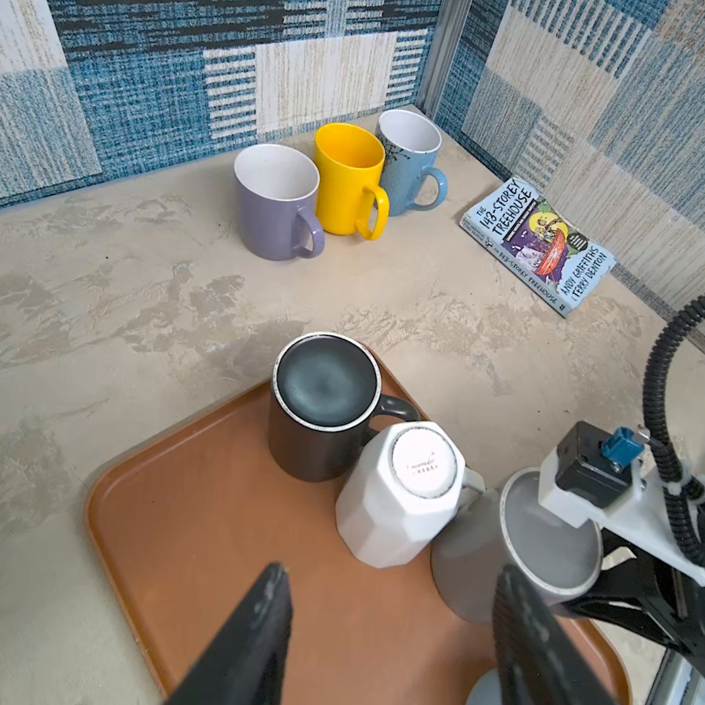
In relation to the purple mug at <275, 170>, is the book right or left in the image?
right
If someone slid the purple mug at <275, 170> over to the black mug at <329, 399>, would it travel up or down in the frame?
down
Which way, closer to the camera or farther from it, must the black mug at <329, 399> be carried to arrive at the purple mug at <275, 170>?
farther
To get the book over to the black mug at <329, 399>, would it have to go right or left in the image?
left
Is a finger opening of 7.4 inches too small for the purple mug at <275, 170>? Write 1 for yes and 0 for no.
0
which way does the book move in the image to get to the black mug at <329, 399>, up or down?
down
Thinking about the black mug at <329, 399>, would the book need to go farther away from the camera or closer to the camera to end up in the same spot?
closer
